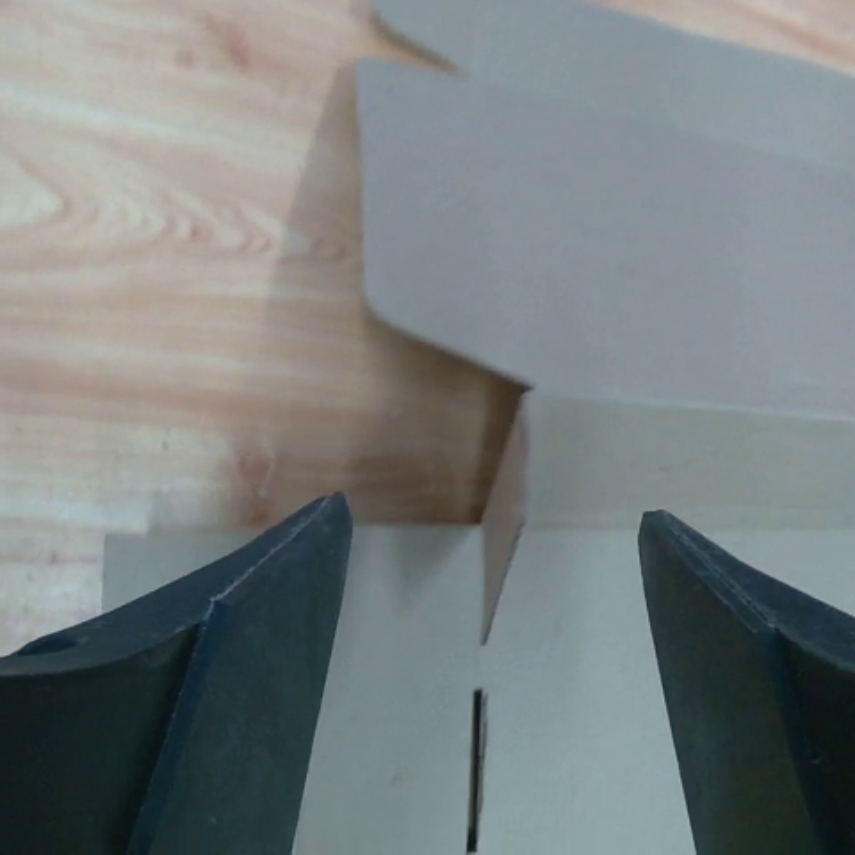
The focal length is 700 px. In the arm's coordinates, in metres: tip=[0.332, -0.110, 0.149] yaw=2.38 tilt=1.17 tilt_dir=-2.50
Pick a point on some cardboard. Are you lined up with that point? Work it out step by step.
Cardboard: at (574, 52)
Spot straight below the gripper: (372, 562)
Gap right in the image ≈ 0.083 m
Gap up in the image ≈ 0.257 m
Image right, in the arm's axes = (cos(yaw), sin(yaw)) = (cos(2.38), sin(2.38)) = (-0.724, 0.690)
Image up, in the arm's axes = (-sin(yaw), cos(yaw)) = (-0.690, -0.724)
Move = gap right × image right + gap up × image up = 0.083 × (-0.724, 0.690) + 0.257 × (-0.690, -0.724) = (-0.237, -0.129) m
New position = tip + move = (0.332, -0.110) + (-0.237, -0.129) = (0.095, -0.239) m
Distance to move = √((-0.237)² + (-0.129)²) = 0.270 m
Lined up (within 0.02 m)? 0.270 ≥ 0.02, so no
